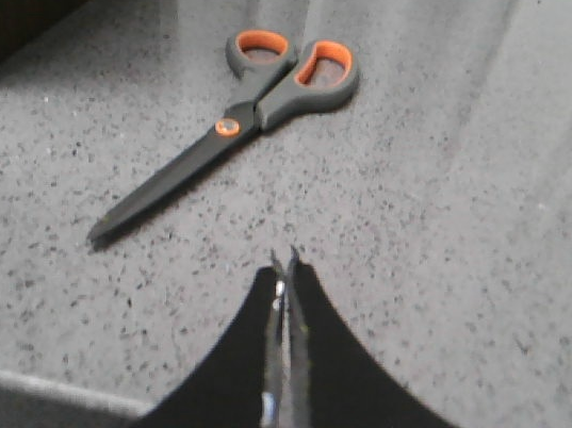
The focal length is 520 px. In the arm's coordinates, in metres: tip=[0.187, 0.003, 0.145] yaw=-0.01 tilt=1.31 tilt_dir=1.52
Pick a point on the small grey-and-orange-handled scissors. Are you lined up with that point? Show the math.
Small grey-and-orange-handled scissors: at (240, 119)
Spot straight below the gripper: (274, 391)
Error right in the image ≈ -0.015 m
Error up in the image ≈ 0.120 m
Image right, in the arm's axes = (cos(yaw), sin(yaw)) = (cos(-0.01), sin(-0.01)) = (1.000, -0.010)
Image up, in the arm's axes = (-sin(yaw), cos(yaw)) = (0.010, 1.000)
Move = error right × image right + error up × image up = -0.015 × (1.000, -0.010) + 0.120 × (0.010, 1.000) = (-0.014, 0.120) m
New position = tip + move = (0.187, 0.003) + (-0.014, 0.120) = (0.173, 0.123) m
Length of the move = √((-0.014)² + 0.120²) = 0.121 m
Lined up (within 0.02 m)? 0.121 ≥ 0.02, so no
